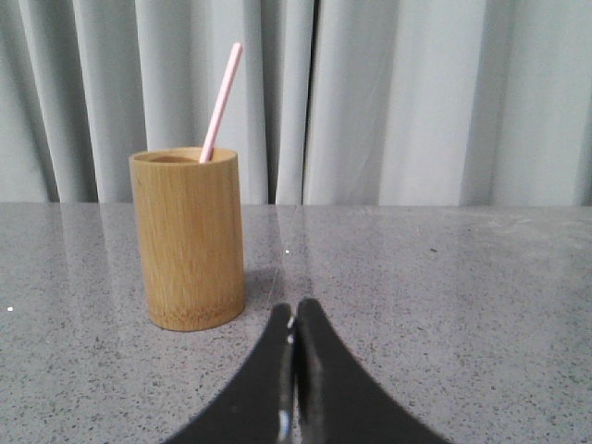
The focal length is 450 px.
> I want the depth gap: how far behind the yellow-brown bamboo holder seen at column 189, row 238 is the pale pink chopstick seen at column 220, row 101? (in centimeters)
6.1 cm
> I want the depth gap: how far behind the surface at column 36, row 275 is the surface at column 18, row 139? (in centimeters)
25.4 cm
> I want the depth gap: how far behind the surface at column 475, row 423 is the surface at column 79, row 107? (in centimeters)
47.3 cm
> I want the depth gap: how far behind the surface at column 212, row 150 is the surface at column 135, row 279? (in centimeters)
6.0 cm
